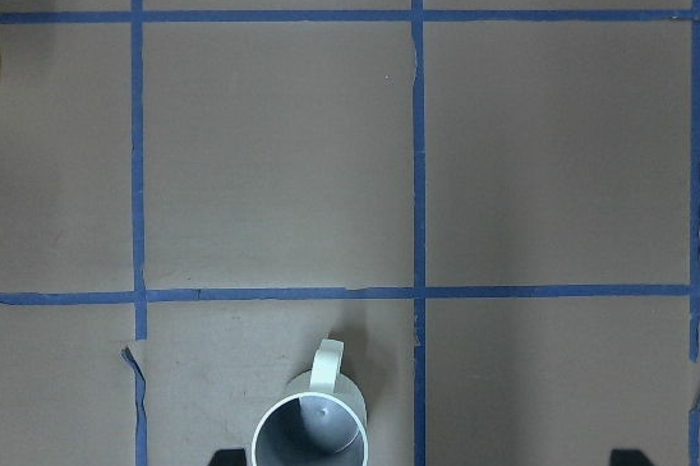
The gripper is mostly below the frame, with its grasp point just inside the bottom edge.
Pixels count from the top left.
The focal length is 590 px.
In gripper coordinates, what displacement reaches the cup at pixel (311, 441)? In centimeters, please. 7.2 centimeters left, 14.5 centimeters down and 33.5 centimeters forward
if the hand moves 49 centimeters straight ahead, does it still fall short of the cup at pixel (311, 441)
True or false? false
